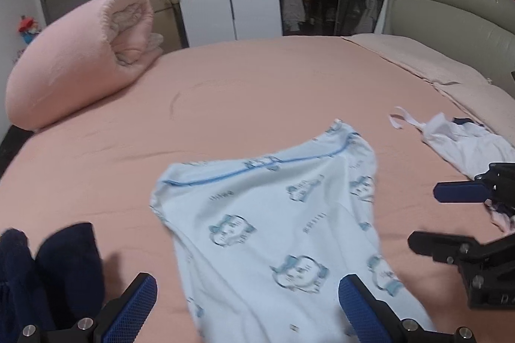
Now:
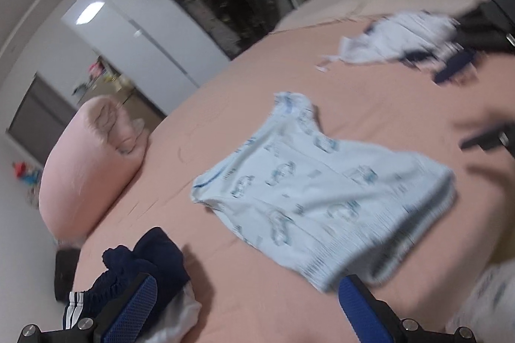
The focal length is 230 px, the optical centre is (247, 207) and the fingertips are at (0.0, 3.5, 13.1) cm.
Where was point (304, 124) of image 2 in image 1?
[358, 200]
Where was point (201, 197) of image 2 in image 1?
[166, 203]
